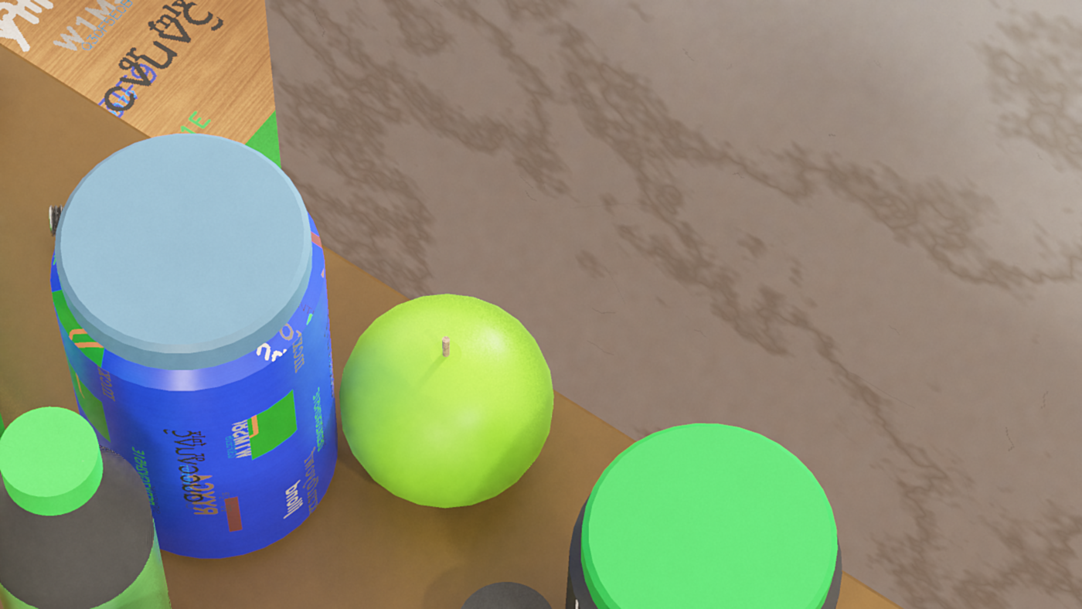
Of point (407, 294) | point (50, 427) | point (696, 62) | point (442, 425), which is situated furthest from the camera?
point (407, 294)

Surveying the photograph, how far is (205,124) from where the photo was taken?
206.7 centimetres

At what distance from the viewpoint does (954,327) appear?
138.7 centimetres

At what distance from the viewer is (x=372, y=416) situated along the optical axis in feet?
3.40

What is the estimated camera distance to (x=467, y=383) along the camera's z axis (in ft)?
3.38

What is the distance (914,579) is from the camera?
1.60 m

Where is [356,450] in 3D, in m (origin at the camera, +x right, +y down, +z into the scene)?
(-0.063, 0.050, 1.052)

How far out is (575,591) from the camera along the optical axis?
0.97m

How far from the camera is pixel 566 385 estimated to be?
66.30 inches

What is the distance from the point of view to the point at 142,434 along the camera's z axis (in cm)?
98.7

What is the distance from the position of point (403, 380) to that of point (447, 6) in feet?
1.46

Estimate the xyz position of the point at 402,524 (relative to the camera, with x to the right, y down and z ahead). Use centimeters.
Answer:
(-4.8, 7.7, 107.8)

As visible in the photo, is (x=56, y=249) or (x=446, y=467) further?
(x=446, y=467)

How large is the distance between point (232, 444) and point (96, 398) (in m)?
0.05

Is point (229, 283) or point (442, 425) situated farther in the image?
point (442, 425)

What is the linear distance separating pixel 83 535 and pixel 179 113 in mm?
1152

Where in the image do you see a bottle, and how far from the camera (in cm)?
(73, 521), 93.6 cm

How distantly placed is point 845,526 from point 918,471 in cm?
10.4
